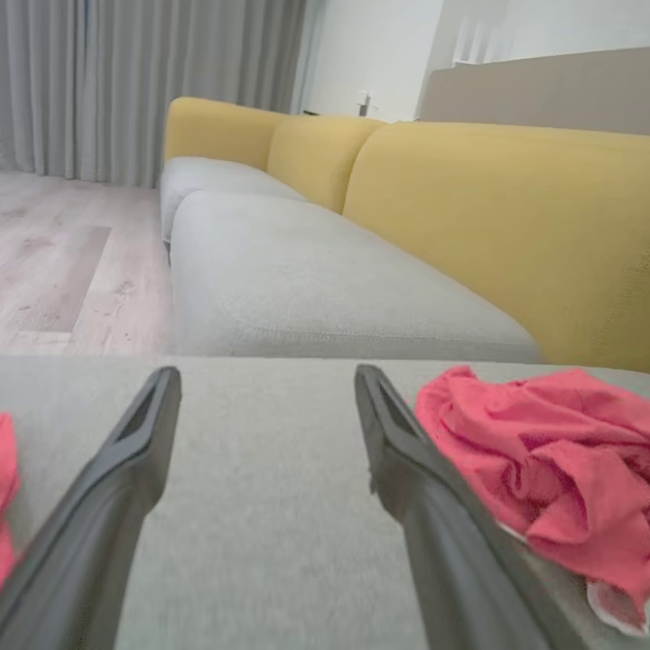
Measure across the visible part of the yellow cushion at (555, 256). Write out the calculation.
Actual size ~ 40.8 cm
Edge pixels: (541, 347), (576, 131)
Size in pixels = sqrt((576 - 541)**2 + (347 - 131)**2) = 219 px
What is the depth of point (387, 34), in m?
1.960
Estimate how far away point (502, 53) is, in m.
1.662
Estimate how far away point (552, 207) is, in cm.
77.6
